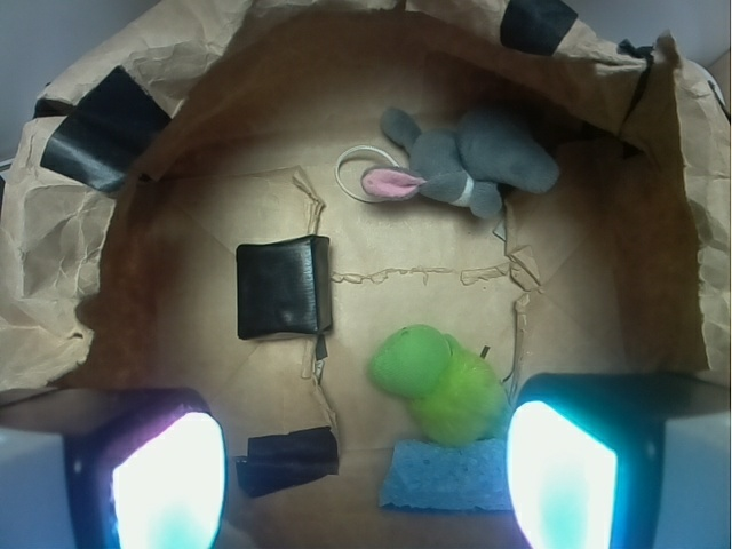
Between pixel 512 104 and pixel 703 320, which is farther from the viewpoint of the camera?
pixel 512 104

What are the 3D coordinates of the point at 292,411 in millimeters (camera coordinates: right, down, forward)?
(-29, 69, 197)

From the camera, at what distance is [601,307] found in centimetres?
18.7

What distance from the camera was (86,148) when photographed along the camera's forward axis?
10.8cm

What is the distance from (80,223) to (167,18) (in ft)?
0.230

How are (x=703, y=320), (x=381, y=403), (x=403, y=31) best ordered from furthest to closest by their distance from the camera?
(x=381, y=403)
(x=403, y=31)
(x=703, y=320)

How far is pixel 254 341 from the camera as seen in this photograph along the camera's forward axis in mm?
201

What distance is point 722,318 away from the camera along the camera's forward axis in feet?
0.310

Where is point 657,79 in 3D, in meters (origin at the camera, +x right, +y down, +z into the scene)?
(0.082, -0.053, 0.090)

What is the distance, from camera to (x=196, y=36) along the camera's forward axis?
0.115m

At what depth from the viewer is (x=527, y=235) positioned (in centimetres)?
19.3

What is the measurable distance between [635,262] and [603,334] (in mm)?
39

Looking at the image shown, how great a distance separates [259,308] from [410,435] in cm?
10.1

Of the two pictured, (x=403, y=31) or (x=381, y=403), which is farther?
(x=381, y=403)

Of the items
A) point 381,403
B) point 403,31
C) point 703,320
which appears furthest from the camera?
point 381,403

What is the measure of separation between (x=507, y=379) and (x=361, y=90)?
0.536 ft

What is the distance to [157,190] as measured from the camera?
0.690 ft

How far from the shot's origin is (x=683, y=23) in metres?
0.171

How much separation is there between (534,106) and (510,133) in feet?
0.083

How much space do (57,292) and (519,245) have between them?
0.646ft

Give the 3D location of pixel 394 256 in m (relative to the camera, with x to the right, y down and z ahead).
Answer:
(0.024, -0.012, 0.201)

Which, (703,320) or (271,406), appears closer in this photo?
(703,320)

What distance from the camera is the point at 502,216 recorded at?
0.645 ft
